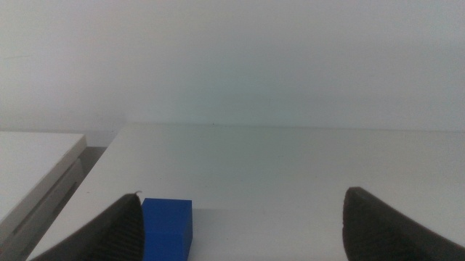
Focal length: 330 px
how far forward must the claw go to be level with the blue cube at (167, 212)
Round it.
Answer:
0.18 m
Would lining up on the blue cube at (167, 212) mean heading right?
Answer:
no
